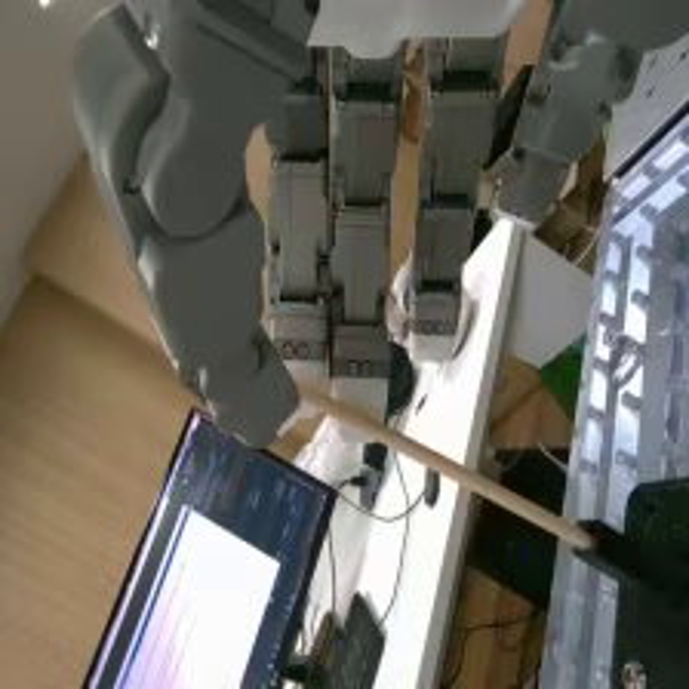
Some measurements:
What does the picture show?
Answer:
A grey robotic hand holds a thin wooden stick above a cluttered workspace with a white desk and a lit screen.
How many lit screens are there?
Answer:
There is one lit screen.
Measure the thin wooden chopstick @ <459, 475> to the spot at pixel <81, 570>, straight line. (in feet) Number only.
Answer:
9
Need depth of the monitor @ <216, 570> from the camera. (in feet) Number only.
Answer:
3
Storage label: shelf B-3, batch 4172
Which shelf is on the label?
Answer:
Shelf B-3
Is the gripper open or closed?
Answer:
The gripper is closed on a thin wooden stick.
